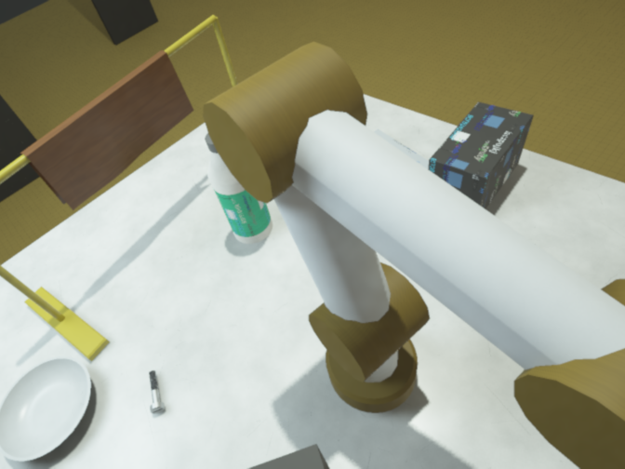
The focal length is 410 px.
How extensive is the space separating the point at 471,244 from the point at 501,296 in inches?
1.06

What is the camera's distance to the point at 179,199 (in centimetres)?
64.2

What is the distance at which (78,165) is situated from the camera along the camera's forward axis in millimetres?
452

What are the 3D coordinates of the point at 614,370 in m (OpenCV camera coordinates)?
(0.122, 0.055, 0.178)

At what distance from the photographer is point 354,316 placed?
0.31 metres

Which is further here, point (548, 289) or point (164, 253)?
point (164, 253)

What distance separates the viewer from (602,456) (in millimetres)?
191

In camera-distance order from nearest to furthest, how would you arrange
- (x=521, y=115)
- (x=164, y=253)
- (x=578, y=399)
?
(x=578, y=399) < (x=521, y=115) < (x=164, y=253)

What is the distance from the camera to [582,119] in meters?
1.58

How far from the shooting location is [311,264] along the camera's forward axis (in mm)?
290

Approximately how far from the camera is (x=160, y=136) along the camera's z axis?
0.53m

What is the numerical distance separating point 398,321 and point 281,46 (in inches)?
90.48

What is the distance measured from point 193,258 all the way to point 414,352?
1.041ft

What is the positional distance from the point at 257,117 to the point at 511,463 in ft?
1.19

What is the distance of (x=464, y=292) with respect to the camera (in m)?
0.20

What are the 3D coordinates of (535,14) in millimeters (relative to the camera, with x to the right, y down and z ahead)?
(1075, -1072, 2092)

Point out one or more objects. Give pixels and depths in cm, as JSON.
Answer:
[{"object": "bowl", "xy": [42, 408], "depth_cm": 44.5}, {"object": "box", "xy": [482, 152], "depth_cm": 49.8}, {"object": "bolt", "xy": [155, 397], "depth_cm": 43.0}]

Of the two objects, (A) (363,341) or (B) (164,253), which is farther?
(B) (164,253)
